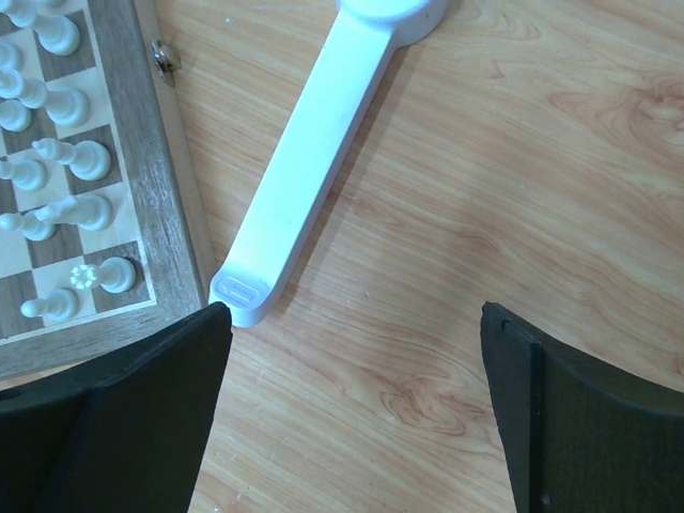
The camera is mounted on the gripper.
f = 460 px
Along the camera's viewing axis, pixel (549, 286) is 22.4cm out.
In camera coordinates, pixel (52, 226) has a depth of 24.2cm.
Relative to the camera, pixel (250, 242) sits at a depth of 23.2cm.
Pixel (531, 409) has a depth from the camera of 9.9cm.
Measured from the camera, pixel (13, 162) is 24.9cm away.
